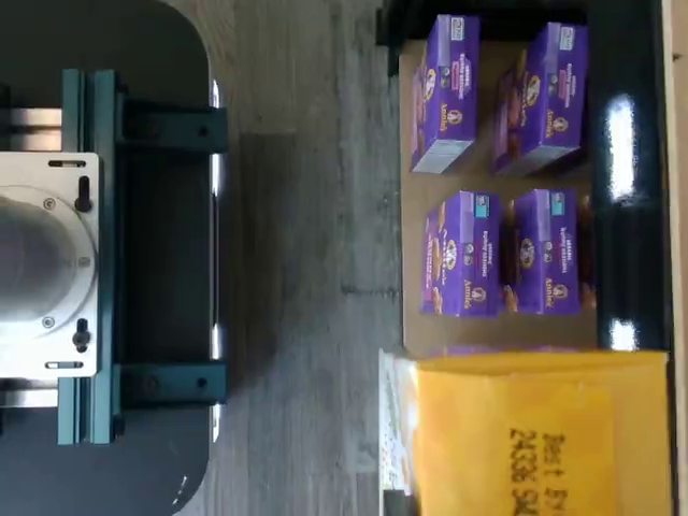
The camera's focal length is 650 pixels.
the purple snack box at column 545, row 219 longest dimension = 0.138 m
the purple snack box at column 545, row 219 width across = 0.067 m
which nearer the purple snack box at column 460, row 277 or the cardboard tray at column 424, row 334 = The purple snack box
